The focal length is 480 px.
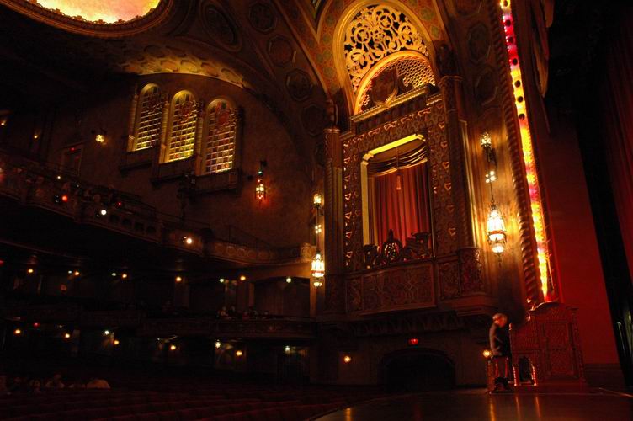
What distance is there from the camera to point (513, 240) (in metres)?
11.1

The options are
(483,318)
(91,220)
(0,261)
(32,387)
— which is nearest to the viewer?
(32,387)

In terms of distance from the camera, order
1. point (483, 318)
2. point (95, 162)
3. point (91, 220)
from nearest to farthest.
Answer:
point (483, 318) < point (91, 220) < point (95, 162)

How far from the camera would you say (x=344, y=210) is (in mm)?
14938

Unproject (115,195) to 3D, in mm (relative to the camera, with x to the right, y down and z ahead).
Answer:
(-7535, -553, 18203)

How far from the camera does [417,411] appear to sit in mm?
4281

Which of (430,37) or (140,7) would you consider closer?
(430,37)

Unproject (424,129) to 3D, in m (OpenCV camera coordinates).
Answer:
(3.01, -2.26, 13.50)

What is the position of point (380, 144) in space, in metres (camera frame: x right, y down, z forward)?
(1.91, -1.96, 14.42)

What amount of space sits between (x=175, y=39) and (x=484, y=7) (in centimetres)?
1184

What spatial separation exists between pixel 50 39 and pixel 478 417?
22.0m

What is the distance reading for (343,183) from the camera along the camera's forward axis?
1520 cm

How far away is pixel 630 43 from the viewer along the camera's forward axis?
4.97m

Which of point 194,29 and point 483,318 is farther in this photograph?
point 194,29

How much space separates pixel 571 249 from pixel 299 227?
11.9 m

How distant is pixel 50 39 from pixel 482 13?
56.2 feet

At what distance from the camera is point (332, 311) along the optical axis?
45.2ft

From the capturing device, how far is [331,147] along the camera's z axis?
15.4m

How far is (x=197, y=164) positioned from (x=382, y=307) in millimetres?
11363

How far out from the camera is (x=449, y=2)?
40.0ft

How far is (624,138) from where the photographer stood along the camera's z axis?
5559mm

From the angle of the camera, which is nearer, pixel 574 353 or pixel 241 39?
pixel 574 353

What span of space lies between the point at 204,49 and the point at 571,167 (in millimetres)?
14970
